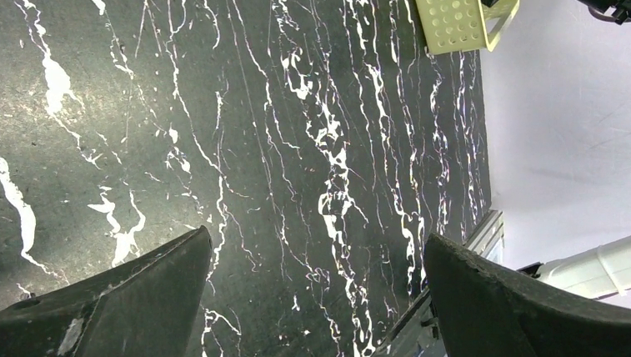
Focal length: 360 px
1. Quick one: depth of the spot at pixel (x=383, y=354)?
447 millimeters
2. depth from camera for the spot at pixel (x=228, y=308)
274 millimeters
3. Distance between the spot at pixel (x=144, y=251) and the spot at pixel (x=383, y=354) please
343 millimeters
